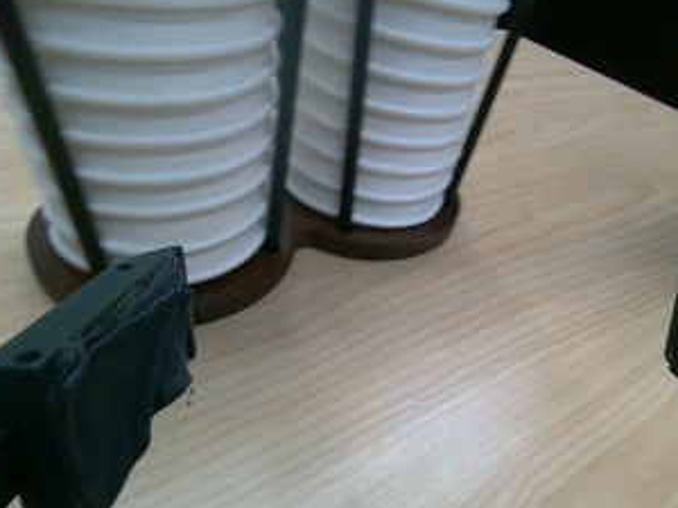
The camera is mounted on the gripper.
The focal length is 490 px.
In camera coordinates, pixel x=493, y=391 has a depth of 0.182 meters.
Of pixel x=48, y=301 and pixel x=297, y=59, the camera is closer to pixel x=297, y=59.
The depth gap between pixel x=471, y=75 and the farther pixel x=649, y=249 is 0.072 meters.
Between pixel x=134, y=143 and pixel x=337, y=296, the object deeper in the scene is pixel x=337, y=296.
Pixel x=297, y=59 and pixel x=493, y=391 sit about 0.139 meters from each other.
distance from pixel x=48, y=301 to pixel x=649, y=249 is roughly 0.302 meters
